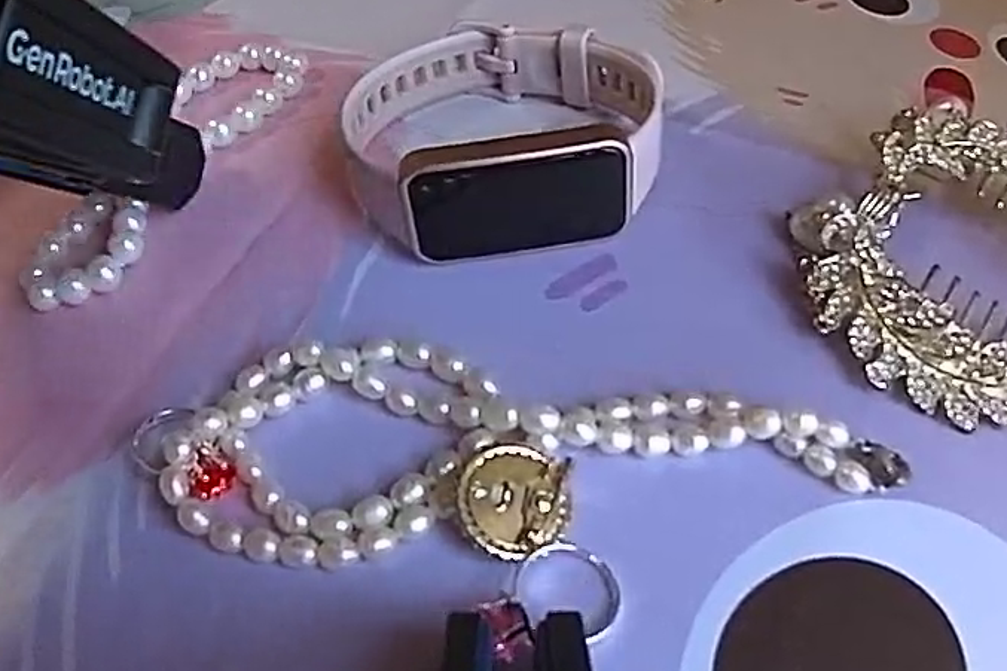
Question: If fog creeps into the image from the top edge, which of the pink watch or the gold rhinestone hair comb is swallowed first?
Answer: the pink watch

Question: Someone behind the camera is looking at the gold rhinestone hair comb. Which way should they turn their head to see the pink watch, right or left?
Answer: left

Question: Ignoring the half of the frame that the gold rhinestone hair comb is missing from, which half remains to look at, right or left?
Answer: right

